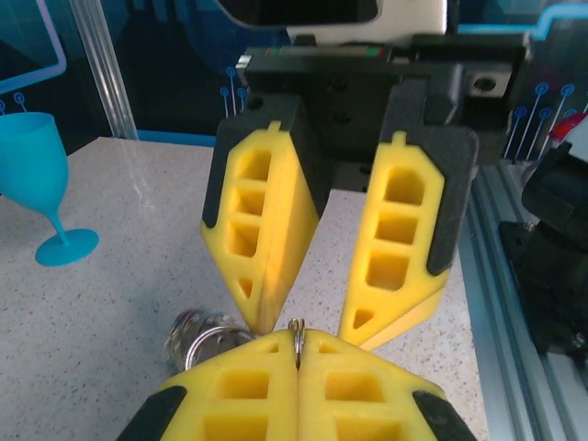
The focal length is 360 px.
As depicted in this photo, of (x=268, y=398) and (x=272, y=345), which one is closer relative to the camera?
(x=268, y=398)

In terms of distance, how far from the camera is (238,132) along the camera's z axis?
4.54 inches

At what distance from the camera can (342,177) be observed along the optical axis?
0.516 ft

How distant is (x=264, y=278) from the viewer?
0.349ft

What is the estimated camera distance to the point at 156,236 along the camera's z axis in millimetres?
480

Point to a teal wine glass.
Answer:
(37, 179)

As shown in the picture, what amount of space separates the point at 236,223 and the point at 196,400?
0.06m

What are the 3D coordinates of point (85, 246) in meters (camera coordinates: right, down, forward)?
(-0.271, 0.035, 0.463)

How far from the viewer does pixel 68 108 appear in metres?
0.68

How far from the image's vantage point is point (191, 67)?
0.70 metres

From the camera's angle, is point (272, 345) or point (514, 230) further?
point (514, 230)

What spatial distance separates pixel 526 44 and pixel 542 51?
1.907 feet

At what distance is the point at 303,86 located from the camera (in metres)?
0.12

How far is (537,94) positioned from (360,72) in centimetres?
62.0

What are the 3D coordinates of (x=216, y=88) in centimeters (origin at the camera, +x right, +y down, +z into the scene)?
(-15.4, -26.1, 71.0)

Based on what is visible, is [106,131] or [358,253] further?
[106,131]

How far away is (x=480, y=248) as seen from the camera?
0.45 m

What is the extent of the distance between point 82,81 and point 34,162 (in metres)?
0.42
